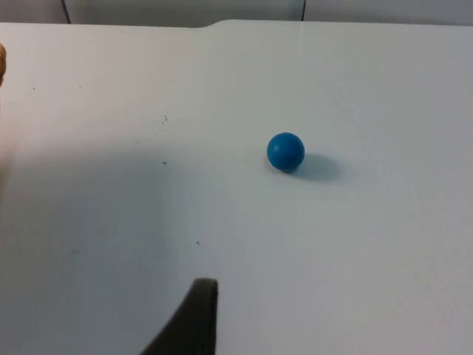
The depth of the ball located at (286,151) is 19 inches.
